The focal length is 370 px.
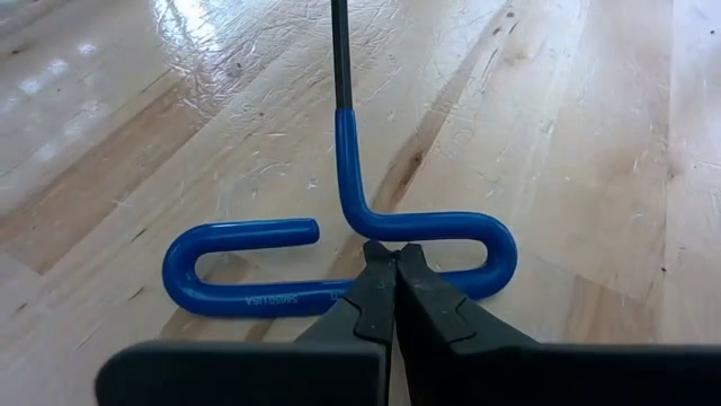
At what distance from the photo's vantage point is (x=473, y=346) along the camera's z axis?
0.183 ft

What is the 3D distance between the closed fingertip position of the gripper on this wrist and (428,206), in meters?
0.025

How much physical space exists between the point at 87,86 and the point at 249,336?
11.5 centimetres

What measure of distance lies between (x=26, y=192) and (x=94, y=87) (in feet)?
0.153

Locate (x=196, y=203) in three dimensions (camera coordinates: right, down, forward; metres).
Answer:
(-0.052, -0.001, 0.114)

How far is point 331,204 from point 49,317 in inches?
3.21

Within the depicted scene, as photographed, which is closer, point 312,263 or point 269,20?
point 312,263

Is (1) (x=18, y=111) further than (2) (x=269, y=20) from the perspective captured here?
No

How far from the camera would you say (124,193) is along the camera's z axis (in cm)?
11.4

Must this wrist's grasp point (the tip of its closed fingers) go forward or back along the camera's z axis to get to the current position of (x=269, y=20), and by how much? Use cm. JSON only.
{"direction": "forward", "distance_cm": 5.1}

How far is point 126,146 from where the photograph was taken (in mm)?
123

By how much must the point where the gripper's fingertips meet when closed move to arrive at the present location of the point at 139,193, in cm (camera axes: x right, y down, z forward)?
(-8.0, -2.3, 0.4)

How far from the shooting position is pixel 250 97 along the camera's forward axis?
13.7cm

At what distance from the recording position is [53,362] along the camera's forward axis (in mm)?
90

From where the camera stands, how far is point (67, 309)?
3.78 inches

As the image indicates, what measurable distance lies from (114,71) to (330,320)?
13.8 centimetres

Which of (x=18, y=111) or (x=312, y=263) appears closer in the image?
(x=312, y=263)

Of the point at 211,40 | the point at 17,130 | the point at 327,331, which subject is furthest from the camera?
the point at 211,40

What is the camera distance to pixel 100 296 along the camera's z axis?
0.098 m

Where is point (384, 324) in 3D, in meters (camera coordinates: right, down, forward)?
(0.004, 0.021, 0.065)

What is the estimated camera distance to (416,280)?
8.4cm

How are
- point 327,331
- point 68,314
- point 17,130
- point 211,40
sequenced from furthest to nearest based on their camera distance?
point 211,40 → point 17,130 → point 68,314 → point 327,331

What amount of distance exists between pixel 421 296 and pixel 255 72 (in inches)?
4.42

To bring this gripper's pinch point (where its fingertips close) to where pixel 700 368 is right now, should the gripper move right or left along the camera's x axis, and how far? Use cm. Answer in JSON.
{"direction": "right", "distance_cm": 2.4}

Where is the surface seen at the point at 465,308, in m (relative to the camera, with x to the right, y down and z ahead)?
(0.020, 0.020, 0.070)

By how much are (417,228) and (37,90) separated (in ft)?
0.485

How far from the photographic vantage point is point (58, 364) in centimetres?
8.9
